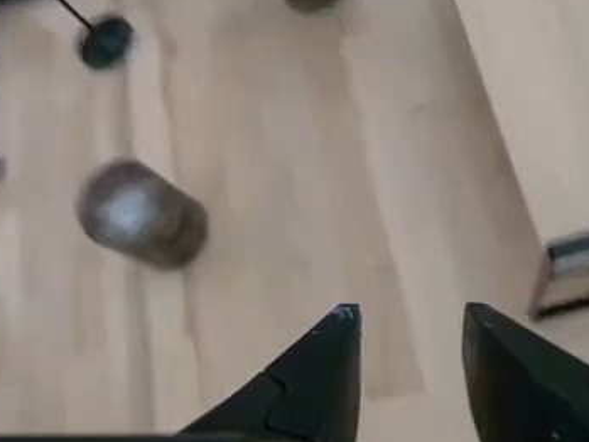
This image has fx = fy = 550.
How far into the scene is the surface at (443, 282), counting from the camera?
Roughly 45 centimeters
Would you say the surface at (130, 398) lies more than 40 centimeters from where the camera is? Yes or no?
Yes
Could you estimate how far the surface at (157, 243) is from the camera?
Roughly 47 centimeters
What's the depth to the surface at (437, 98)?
Roughly 50 centimeters
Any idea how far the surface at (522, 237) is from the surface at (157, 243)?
Roughly 30 centimeters
